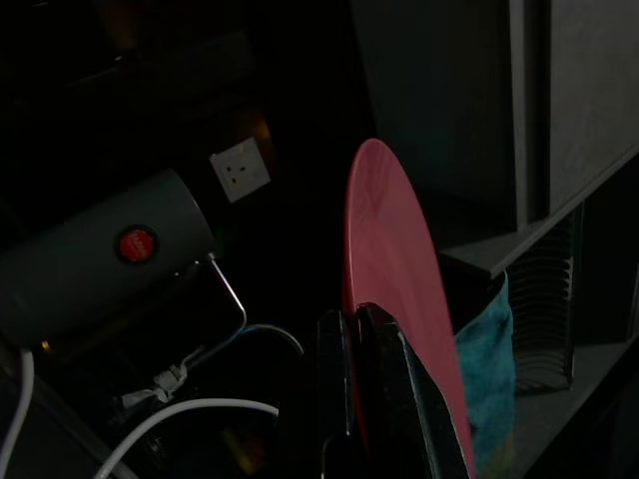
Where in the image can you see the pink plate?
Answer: [394, 290]
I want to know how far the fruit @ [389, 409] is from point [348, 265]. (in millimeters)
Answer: I'd need a view that shows the fruit, and this one doesn't.
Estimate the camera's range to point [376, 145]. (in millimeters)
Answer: about 203 mm
